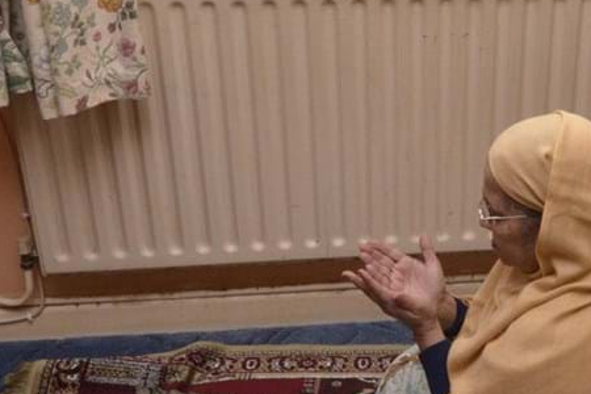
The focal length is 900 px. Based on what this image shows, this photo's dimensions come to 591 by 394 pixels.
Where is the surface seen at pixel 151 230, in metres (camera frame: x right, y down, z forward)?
(-0.31, 0.07, 1.92)

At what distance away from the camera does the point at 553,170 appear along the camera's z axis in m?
1.16

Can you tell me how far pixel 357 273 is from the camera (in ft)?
4.53

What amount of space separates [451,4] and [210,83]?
49 cm

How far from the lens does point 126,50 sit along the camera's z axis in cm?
168

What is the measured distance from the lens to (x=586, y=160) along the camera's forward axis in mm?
1154

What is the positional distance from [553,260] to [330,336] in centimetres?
91

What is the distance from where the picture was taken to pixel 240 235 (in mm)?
1940

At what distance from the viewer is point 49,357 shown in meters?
1.98

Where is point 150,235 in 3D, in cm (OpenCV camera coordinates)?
(-31, 8, 193)

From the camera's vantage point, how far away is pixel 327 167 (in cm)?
189

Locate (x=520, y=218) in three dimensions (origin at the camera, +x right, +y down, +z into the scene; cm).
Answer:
(31, 3, 124)

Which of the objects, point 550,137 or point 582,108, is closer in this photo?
point 550,137

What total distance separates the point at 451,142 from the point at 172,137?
573 millimetres

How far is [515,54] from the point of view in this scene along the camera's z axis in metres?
1.82

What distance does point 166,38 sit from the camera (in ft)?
5.74

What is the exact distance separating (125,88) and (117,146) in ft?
0.57

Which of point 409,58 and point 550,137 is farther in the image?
point 409,58

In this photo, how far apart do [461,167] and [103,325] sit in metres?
0.88

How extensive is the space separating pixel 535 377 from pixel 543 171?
0.27m
